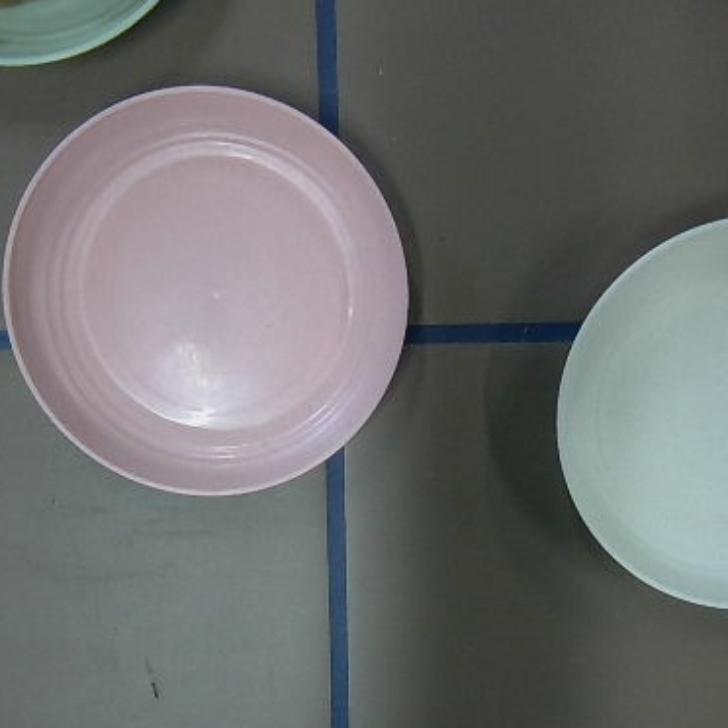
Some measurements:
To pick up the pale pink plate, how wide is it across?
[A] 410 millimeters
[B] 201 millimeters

B

